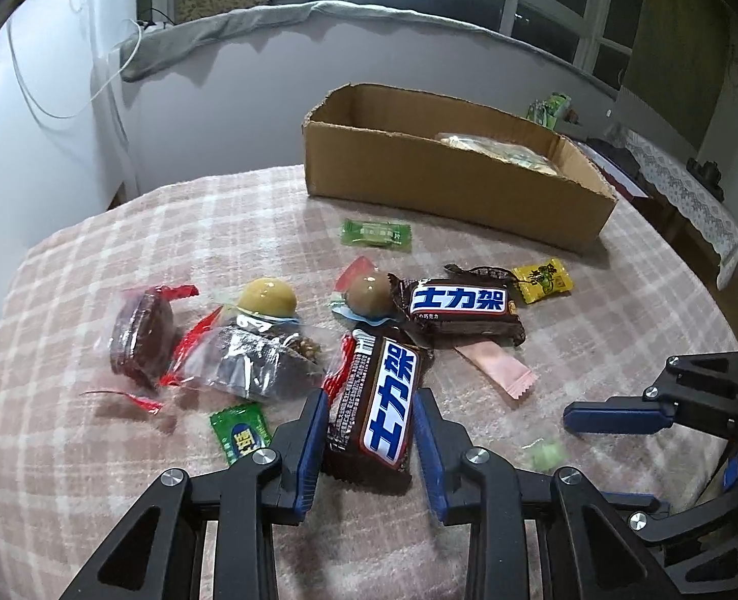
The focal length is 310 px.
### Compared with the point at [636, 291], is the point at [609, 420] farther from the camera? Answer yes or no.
No.

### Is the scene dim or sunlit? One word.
Dim

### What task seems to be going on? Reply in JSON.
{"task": "picking up wrapped snacks from a table"}

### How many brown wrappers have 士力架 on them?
There are two brown wrappers with 士力架 on them.

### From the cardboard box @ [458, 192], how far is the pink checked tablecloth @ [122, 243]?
269 millimetres.

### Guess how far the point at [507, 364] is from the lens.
149 millimetres.

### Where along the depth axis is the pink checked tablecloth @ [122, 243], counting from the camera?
196 millimetres.

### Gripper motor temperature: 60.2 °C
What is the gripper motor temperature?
The gripper motor temperature is 60.2 °C.

